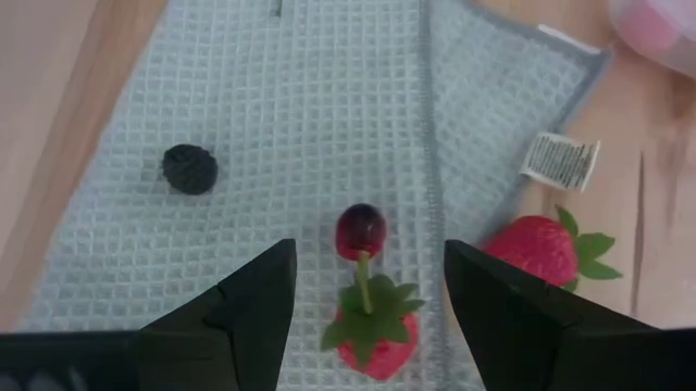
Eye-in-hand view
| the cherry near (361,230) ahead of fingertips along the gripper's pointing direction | 2.9 centimeters |
